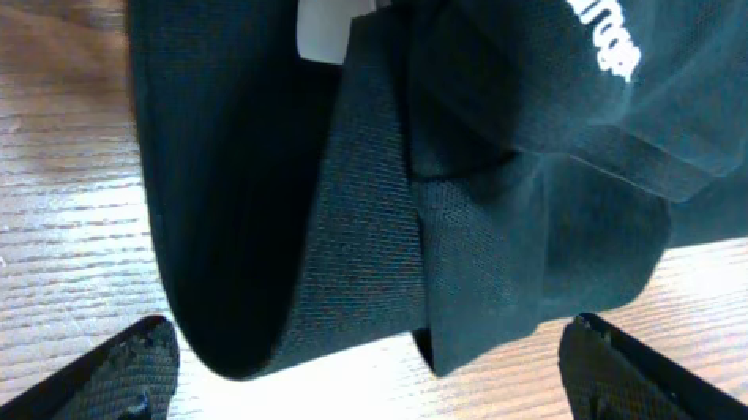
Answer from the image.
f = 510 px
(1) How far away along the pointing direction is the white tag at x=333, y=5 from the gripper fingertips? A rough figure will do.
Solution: Approx. 6 cm
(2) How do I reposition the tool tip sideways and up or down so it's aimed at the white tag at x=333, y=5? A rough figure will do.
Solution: Left 1 cm, then up 5 cm
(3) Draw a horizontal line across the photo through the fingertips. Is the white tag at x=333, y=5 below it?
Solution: No
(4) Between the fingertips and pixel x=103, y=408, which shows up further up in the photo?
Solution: The fingertips
